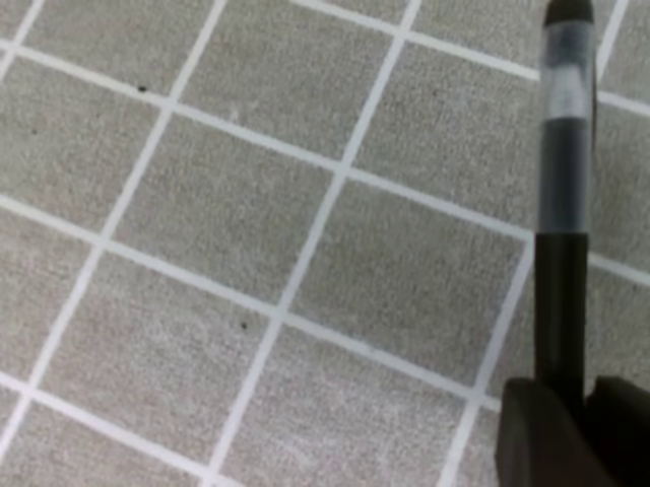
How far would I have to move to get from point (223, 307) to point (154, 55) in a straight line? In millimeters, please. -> Approx. 77mm.
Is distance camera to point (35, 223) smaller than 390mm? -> Yes.
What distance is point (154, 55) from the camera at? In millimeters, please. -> Approx. 181mm.
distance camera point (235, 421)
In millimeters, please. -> Approx. 162mm.
